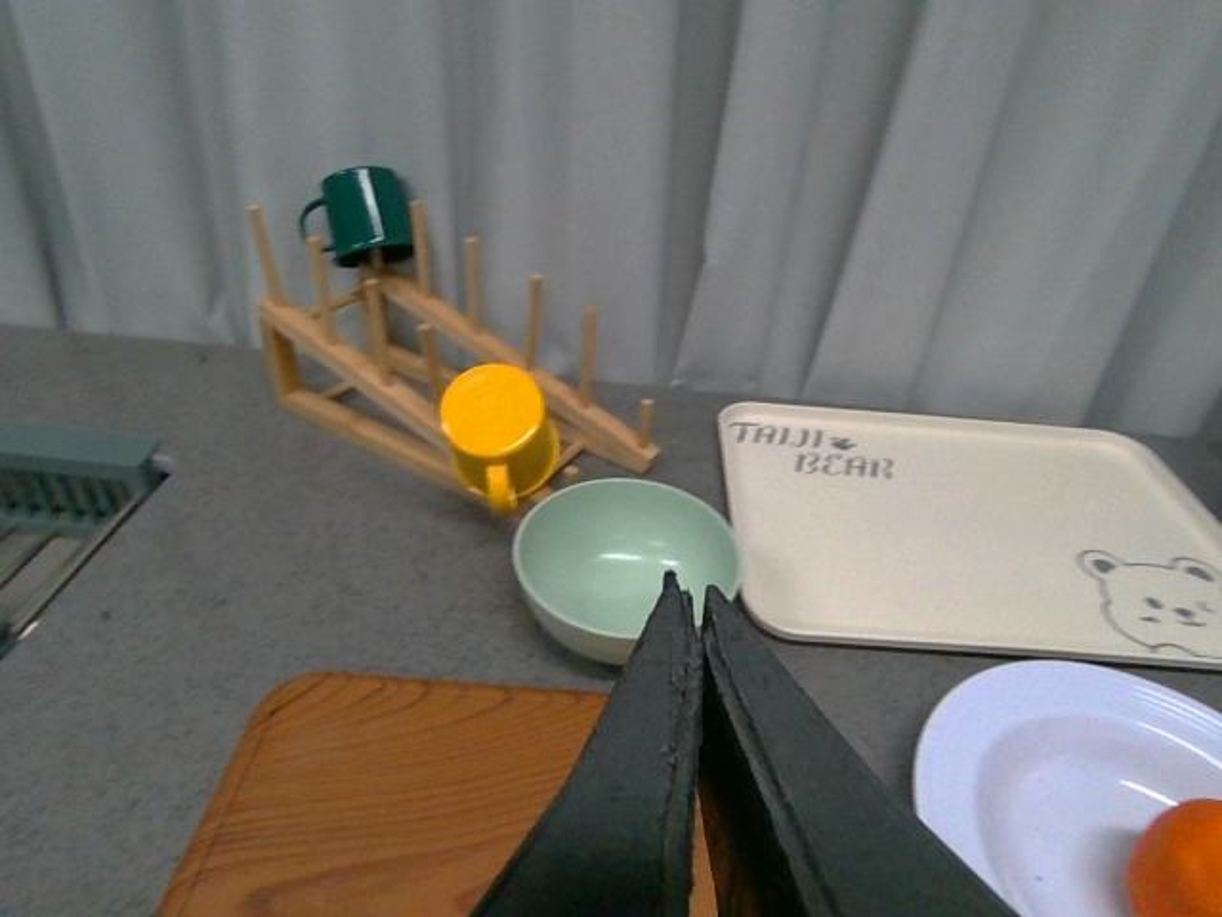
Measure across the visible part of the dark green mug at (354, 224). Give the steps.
Real size ~ 7.6 cm
Edges: (348, 169), (359, 262)
Size in the image = sqrt((359 - 348)**2 + (262 - 169)**2) = 94 px
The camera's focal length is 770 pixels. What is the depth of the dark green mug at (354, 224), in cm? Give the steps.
Distance from the camera = focal length * real size / size in the image = 770 * 7.6 / 94 = 62.3 cm
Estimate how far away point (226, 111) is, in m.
0.64
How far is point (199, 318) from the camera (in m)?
0.75
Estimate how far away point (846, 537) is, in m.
0.57
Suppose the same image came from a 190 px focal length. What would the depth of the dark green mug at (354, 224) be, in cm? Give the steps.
Distance from the camera = focal length * real size / size in the image = 190 * 7.6 / 94 = 15.4 cm
